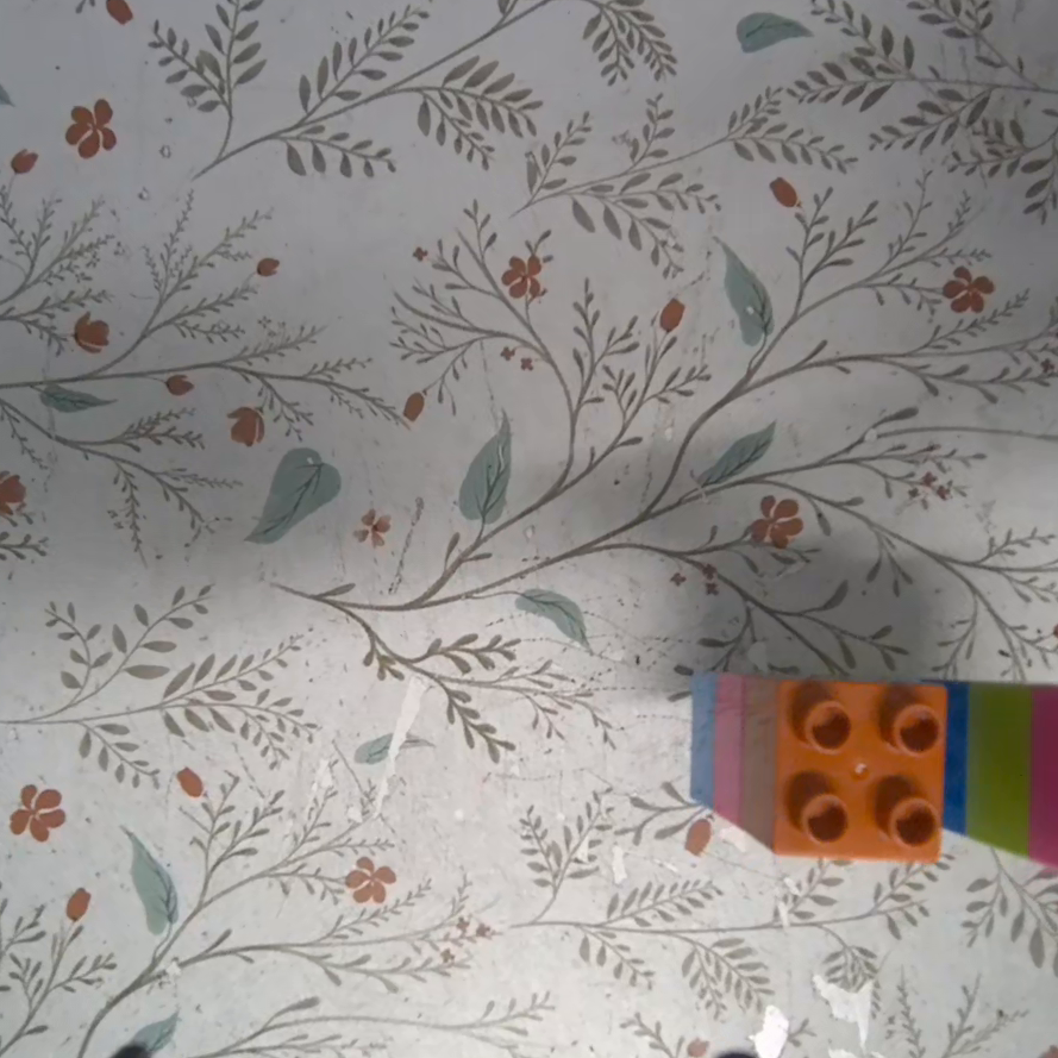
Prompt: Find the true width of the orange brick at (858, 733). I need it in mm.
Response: roughly 31mm

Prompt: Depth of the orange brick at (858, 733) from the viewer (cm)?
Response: roughly 15.1cm

